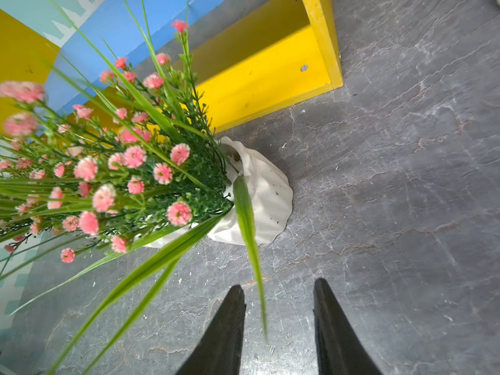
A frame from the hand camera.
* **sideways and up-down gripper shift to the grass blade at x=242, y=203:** 0.9 inches to the left, 0.3 inches up
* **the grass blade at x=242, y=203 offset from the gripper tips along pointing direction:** 2.5 inches
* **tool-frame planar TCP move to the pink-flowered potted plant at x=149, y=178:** 2.6 inches to the left, 1.5 inches up
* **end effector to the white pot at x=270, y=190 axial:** 4.0 inches
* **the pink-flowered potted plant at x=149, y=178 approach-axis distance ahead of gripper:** 1.5 inches
